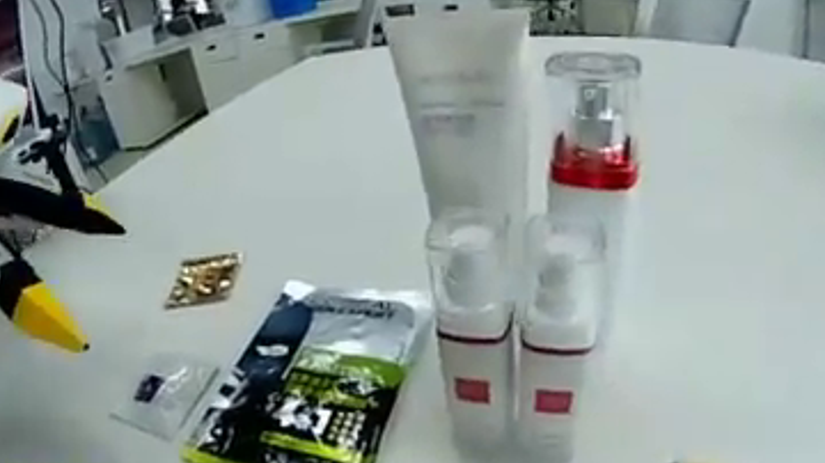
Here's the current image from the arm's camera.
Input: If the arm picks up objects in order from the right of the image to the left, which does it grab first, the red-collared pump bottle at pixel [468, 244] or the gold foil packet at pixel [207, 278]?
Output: The red-collared pump bottle.
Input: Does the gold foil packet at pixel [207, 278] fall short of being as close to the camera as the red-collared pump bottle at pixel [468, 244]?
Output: Yes.
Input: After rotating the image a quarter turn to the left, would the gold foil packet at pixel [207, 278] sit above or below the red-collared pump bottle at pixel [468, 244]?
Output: Below.
